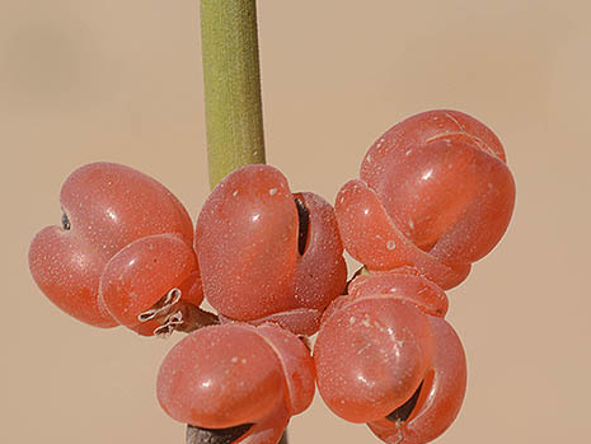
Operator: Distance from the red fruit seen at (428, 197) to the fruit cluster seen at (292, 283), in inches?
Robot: 0.3
